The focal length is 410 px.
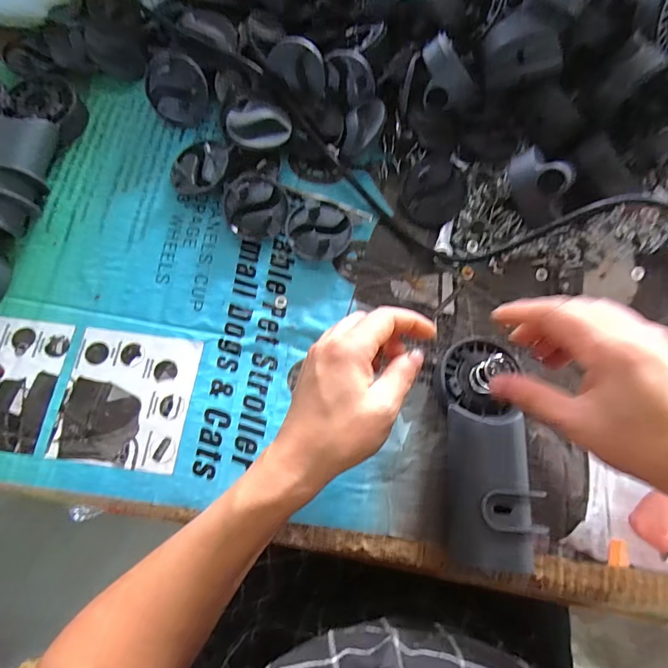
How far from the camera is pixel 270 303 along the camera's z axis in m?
0.349

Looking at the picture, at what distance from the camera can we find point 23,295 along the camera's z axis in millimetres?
346

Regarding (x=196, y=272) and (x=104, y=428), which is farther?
(x=196, y=272)

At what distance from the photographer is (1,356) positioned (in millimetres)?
331

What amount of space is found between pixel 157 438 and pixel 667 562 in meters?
0.393

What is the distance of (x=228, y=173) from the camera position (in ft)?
1.173

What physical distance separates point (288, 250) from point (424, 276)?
122mm

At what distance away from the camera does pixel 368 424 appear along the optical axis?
0.236 meters

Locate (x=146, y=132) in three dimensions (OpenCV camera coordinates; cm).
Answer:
(-18.2, -19.4, 39.3)

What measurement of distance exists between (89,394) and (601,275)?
0.447 m

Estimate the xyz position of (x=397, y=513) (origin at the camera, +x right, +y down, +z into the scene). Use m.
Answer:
(0.047, 0.134, 0.305)

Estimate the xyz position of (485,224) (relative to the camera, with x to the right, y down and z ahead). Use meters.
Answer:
(0.137, -0.099, 0.367)

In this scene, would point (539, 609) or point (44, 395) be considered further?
point (539, 609)

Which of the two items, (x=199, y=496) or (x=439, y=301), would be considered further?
(x=439, y=301)

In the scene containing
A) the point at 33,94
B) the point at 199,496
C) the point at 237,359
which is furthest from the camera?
the point at 33,94

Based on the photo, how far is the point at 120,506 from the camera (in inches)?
11.82

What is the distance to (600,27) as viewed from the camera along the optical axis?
1.182 feet

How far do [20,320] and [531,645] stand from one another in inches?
20.81

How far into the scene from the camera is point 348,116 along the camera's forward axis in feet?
1.214

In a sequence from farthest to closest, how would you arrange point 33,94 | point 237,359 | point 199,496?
point 33,94 > point 237,359 > point 199,496

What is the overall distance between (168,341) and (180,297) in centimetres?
4.0

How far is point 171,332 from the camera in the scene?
34.0cm

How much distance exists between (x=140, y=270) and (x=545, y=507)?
0.380m
